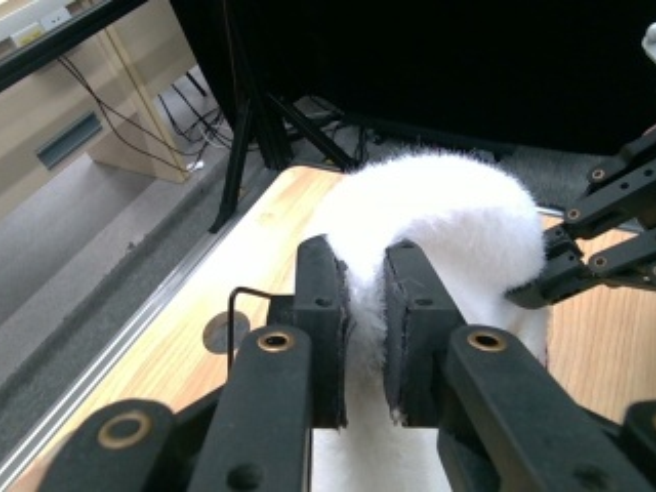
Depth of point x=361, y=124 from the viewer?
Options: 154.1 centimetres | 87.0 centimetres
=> 154.1 centimetres
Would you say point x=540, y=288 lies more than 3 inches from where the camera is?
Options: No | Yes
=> Yes
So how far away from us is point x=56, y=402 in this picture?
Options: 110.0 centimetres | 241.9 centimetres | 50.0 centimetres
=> 110.0 centimetres
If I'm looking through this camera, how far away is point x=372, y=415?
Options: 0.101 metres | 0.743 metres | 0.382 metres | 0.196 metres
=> 0.101 metres
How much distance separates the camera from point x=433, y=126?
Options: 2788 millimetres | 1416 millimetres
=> 1416 millimetres
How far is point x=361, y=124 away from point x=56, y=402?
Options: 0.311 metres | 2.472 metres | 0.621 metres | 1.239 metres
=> 1.239 metres
